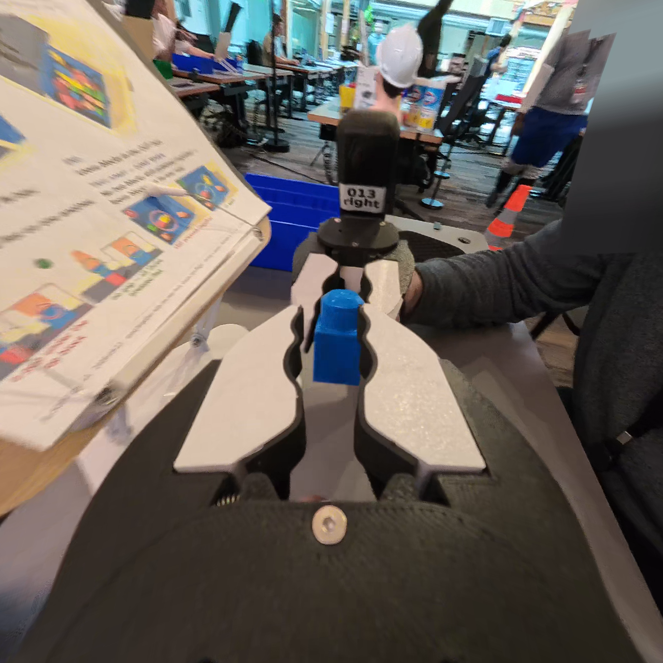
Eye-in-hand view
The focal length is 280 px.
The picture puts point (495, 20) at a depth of 464.5 cm.
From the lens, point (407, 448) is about 6.6 cm away.
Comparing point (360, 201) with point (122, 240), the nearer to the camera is point (122, 240).
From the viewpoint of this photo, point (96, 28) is 22.2 cm away.
